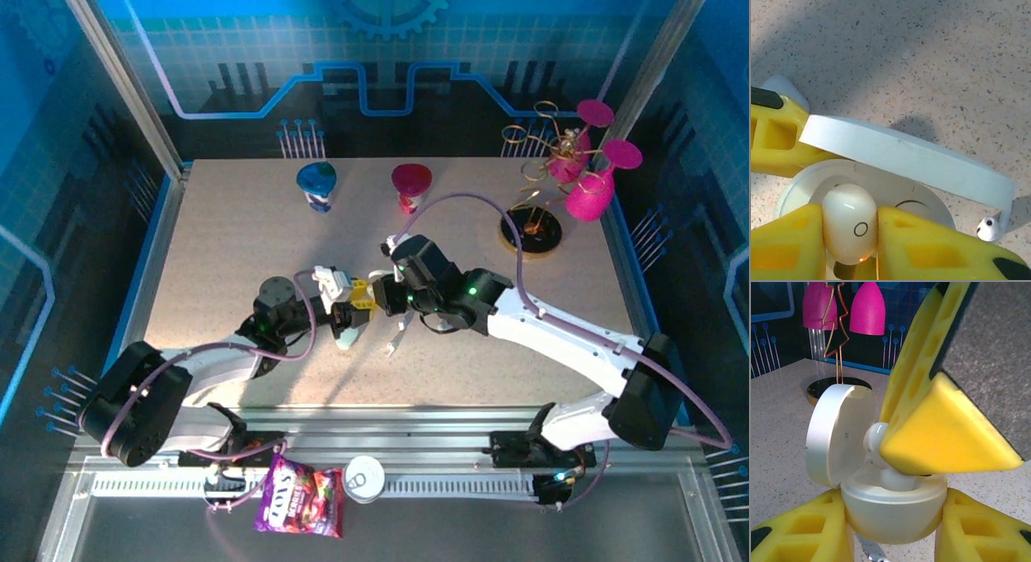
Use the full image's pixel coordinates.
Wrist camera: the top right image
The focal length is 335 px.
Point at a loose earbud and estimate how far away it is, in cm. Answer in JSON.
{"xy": [988, 228], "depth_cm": 23.7}
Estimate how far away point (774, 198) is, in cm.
31.9
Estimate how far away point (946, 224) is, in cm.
10.1
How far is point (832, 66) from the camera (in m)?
0.340
